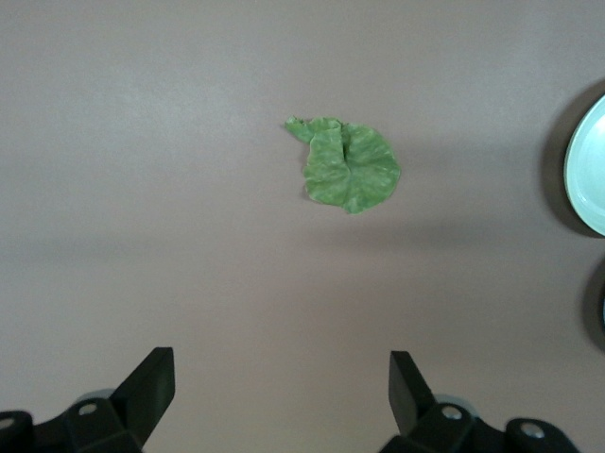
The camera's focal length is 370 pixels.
**Question:** I'd like the distance from the camera to pixel (23, 400). [centimeters] Leave out the unit.
**Answer:** 53.3

**Question:** Range to pixel (307, 170) (centimeters)? Leave out the unit.
**Answer:** 44.0

**Question:** What's the distance between pixel (307, 170) and pixel (23, 159) (centimeters)? Leave out the unit.
**Answer:** 34.9

